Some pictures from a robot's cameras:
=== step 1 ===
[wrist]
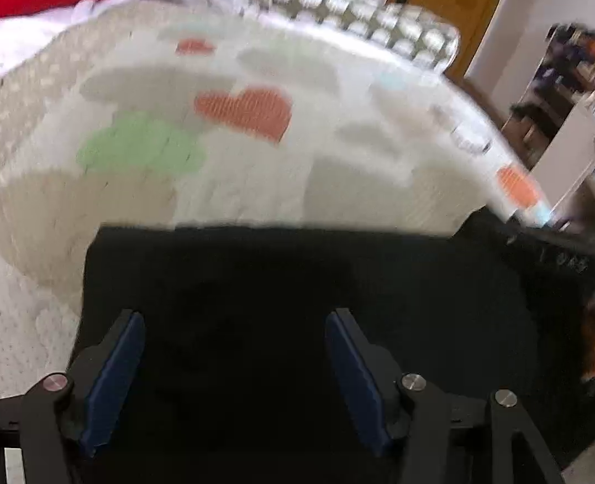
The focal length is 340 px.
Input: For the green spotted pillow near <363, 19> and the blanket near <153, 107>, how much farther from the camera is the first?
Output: 27.3 cm
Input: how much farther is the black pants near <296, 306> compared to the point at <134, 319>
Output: 6.0 cm
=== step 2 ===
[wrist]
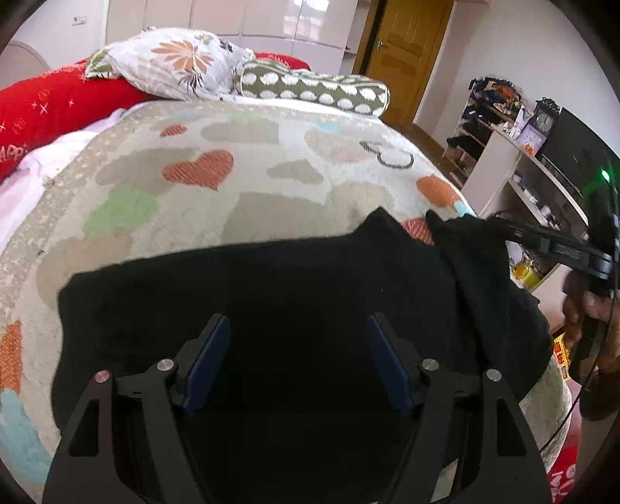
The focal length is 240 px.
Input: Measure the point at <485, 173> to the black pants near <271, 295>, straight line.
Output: 166.2 cm
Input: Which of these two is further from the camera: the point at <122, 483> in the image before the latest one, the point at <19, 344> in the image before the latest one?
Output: the point at <19, 344> in the image before the latest one
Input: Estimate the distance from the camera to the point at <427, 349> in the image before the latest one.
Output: 17.6 cm
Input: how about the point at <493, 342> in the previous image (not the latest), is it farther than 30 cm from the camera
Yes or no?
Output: no
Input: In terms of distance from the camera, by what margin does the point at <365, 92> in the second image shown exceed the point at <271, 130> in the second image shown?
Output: 15.1 cm
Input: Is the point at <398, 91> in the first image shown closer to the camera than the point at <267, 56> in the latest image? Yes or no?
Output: yes
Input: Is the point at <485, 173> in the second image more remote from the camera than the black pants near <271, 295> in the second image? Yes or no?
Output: yes
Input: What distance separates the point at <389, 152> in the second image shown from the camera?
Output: 38.5 cm
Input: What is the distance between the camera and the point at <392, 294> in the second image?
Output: 17.0 cm
